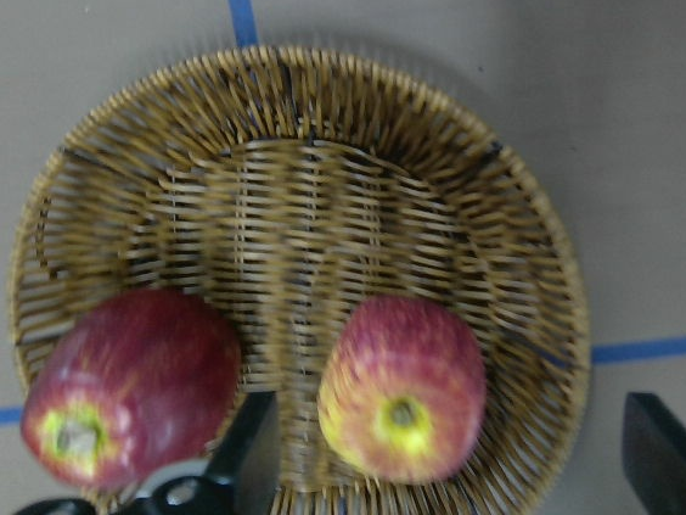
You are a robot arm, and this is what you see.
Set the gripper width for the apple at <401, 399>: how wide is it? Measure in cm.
6.3cm.
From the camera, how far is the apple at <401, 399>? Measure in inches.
8.2in.
